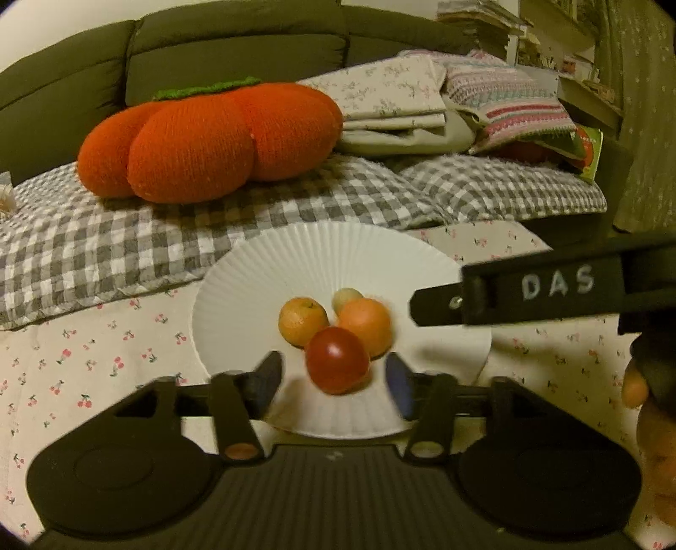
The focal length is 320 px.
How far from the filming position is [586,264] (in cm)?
5.7

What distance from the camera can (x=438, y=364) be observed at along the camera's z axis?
0.192 m

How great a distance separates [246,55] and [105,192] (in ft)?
1.911

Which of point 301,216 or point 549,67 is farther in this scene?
point 549,67

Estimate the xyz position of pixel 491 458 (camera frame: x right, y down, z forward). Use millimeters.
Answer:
(33, 37, 53)

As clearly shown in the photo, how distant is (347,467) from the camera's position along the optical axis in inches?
2.19

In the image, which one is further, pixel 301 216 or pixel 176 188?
pixel 301 216

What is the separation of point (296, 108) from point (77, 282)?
288 millimetres

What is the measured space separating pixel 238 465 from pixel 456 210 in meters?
0.414

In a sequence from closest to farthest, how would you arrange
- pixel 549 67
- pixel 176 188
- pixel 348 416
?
pixel 348 416, pixel 176 188, pixel 549 67

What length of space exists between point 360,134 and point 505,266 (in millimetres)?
469

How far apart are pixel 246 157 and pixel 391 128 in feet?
1.010

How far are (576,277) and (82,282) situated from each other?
35.1 cm

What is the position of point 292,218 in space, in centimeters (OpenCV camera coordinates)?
(-4.3, -6.8, 31.7)

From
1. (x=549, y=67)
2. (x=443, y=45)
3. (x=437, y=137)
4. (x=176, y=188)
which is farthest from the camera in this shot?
(x=549, y=67)

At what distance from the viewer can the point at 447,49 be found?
0.758 metres

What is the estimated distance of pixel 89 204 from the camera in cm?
28.4

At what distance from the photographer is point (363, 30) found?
675mm

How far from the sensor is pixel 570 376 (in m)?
0.201

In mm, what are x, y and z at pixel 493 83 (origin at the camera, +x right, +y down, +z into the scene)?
(326, -412, 486)

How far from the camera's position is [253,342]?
208 millimetres

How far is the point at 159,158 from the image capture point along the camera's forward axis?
0.766 feet

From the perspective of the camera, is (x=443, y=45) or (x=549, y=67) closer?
(x=443, y=45)
